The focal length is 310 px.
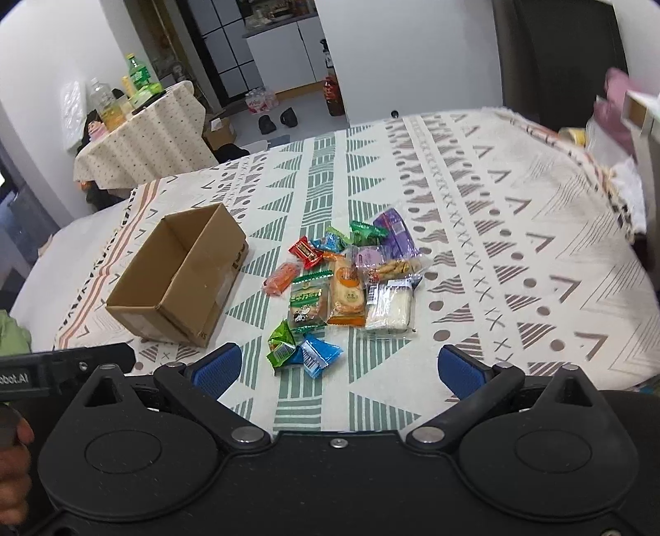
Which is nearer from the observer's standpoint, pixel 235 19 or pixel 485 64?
pixel 485 64

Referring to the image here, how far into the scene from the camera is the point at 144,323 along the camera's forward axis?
0.35 m

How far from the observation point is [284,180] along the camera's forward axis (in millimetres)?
640

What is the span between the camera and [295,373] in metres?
0.34

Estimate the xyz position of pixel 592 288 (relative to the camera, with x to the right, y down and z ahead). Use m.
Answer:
(0.307, 0.021, 0.278)

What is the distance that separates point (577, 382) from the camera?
0.07 m

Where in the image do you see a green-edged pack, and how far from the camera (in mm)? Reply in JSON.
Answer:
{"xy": [307, 303], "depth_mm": 373}

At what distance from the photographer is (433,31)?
115.1 centimetres

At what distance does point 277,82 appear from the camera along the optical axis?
8.037ft

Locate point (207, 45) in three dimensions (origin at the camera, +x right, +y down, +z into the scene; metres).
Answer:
(-1.427, -2.452, 2.447)

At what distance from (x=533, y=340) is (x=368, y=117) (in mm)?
1614

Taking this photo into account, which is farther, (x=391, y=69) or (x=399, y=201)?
(x=391, y=69)

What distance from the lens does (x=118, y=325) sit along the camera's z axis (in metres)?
0.47

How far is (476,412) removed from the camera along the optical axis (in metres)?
0.06

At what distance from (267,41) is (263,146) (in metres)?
1.21

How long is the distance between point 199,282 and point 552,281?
0.45 meters

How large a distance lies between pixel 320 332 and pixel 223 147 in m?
1.76

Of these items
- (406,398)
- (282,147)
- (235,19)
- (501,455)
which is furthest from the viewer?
(235,19)
